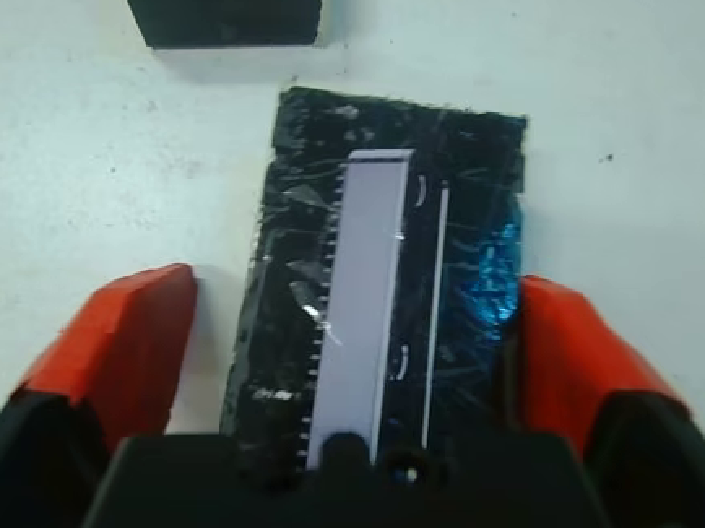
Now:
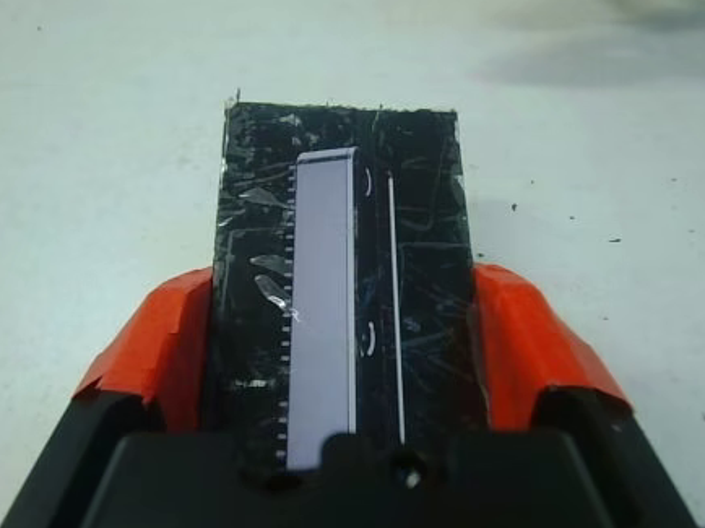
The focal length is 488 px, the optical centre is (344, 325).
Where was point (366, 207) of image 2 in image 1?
moved
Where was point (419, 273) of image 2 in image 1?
moved
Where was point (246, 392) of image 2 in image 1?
moved
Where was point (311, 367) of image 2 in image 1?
moved
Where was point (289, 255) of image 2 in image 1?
moved
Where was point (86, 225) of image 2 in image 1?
out of view
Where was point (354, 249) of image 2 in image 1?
moved
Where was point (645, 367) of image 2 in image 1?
out of view
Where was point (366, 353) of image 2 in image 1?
moved
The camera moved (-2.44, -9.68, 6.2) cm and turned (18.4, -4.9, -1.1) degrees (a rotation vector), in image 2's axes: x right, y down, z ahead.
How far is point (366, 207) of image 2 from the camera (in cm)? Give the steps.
Same point in image 1: it moved, so can't triangulate
Estimated depth ≈ 11.7 cm
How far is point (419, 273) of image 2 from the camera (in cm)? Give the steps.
Same point in image 1: it moved, so can't triangulate
Estimated depth ≈ 11.1 cm
